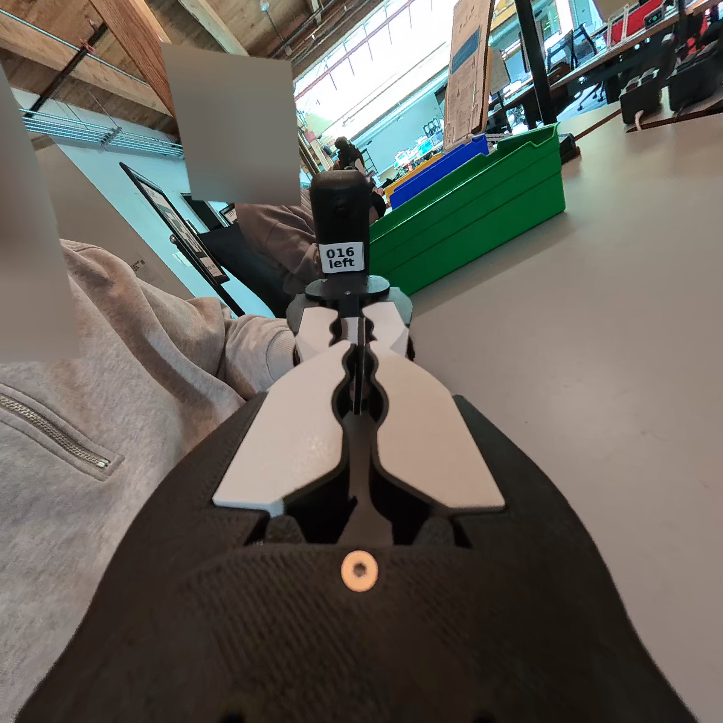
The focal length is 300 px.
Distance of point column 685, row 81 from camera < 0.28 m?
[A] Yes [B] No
[B] No
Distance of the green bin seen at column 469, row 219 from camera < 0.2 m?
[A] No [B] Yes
[A] No
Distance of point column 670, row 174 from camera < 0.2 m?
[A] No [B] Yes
[A] No
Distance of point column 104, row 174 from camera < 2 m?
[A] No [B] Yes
[A] No
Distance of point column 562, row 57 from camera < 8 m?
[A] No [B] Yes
[B] Yes
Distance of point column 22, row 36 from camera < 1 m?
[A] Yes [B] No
[B] No
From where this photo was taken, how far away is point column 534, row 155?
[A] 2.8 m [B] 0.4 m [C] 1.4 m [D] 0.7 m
[B] 0.4 m
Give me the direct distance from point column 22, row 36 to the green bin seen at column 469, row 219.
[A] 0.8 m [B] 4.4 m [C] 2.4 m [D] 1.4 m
[B] 4.4 m
